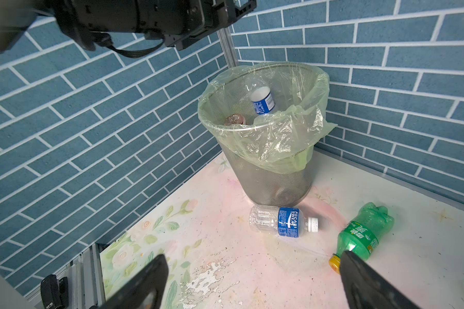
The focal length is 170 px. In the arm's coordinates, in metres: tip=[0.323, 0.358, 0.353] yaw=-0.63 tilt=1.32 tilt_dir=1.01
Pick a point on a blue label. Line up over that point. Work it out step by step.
Blue label: at (261, 97)
Spot straight below the gripper: below the picture
Error right in the picture ≈ 0.010 m
Error up in the picture ≈ 0.345 m
Picture right, in the arm's axes = (cos(yaw), sin(yaw)) = (cos(-0.63), sin(-0.63)) = (0.808, -0.589)
Picture up, in the arm's axes = (-sin(yaw), cos(yaw)) = (0.589, 0.808)
Move = error right · picture right + error up · picture up = 0.010 · (0.808, -0.589) + 0.345 · (0.589, 0.808) = (0.211, 0.273) m
Goal = tip + move = (0.323, 0.358) + (0.211, 0.273) = (0.534, 0.631) m
Distance to move = √(0.211² + 0.273²) = 0.345 m
Lined up before the move (within 0.02 m)? 0.345 ≥ 0.02, so no
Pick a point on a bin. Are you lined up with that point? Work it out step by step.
Bin: at (273, 184)
Spot straight below the gripper: below the picture
Error right in the picture ≈ 0.001 m
Error up in the picture ≈ 0.243 m
Picture right, in the arm's axes = (cos(yaw), sin(yaw)) = (cos(-0.63), sin(-0.63)) = (0.808, -0.589)
Picture up, in the arm's axes = (-sin(yaw), cos(yaw)) = (0.589, 0.808)
Move = error right · picture right + error up · picture up = 0.001 · (0.808, -0.589) + 0.243 · (0.589, 0.808) = (0.144, 0.196) m
Goal = tip + move = (0.323, 0.358) + (0.144, 0.196) = (0.467, 0.554) m
Distance to move = √(0.144² + 0.196²) = 0.243 m
Lined up (within 0.02 m)? 0.243 ≥ 0.02, so no
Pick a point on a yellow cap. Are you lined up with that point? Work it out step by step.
Yellow cap: at (334, 263)
Spot straight below the gripper: below the picture
Error right in the picture ≈ 0.095 m
Error up in the picture ≈ 0.092 m
Picture right, in the arm's axes = (cos(yaw), sin(yaw)) = (cos(-0.63), sin(-0.63)) = (0.808, -0.589)
Picture up, in the arm's axes = (-sin(yaw), cos(yaw)) = (0.589, 0.808)
Move = error right · picture right + error up · picture up = 0.095 · (0.808, -0.589) + 0.092 · (0.589, 0.808) = (0.131, 0.018) m
Goal = tip + move = (0.323, 0.358) + (0.131, 0.018) = (0.454, 0.376) m
Distance to move = √(0.131² + 0.018²) = 0.132 m
Lined up (within 0.02 m)? 0.132 ≥ 0.02, so no
